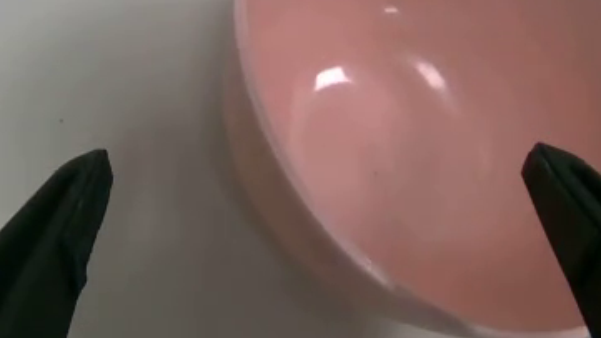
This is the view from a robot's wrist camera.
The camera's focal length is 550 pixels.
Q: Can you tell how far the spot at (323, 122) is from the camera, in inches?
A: About 8.9 in
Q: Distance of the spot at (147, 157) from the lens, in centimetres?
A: About 20.3 cm
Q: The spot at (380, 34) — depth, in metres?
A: About 0.237 m
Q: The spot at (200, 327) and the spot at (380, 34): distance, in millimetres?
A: About 141 mm
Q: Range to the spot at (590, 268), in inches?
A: About 4.2 in
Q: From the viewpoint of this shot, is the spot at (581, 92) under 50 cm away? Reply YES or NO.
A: YES
